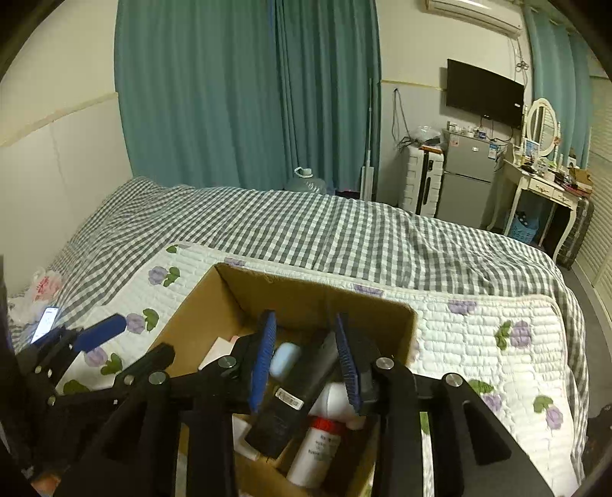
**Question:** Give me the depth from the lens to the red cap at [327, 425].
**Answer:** Somewhere near 18.0 centimetres.

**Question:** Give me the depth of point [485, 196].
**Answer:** Somewhere near 138.3 centimetres.

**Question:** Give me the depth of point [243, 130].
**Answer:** Somewhere near 152.1 centimetres.

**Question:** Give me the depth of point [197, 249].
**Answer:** Somewhere near 42.1 centimetres.

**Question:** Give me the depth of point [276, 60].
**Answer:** Somewhere near 160.7 centimetres.

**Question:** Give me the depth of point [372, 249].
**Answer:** Somewhere near 39.8 centimetres.

